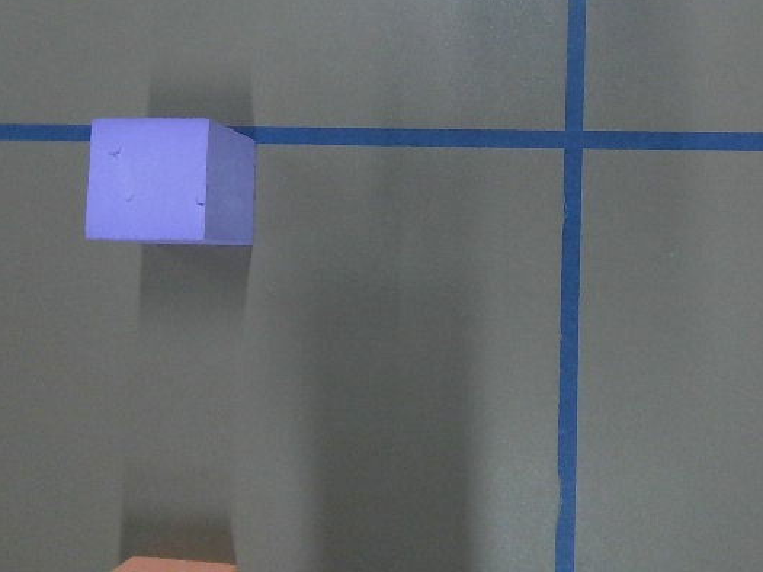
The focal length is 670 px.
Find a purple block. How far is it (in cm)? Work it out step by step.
Location: (169, 180)
Edges: (169, 243), (172, 120)
Size in the image = sqrt((172 - 169)**2 + (243 - 120)**2) = 123 px
Real size ~ 6.1 cm
Distance from the camera = focal length * real size / size in the image = 670 * 6.1 / 123 = 33.2 cm
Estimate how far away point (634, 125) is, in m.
0.372
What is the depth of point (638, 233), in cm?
36.7
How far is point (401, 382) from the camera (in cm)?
37.1
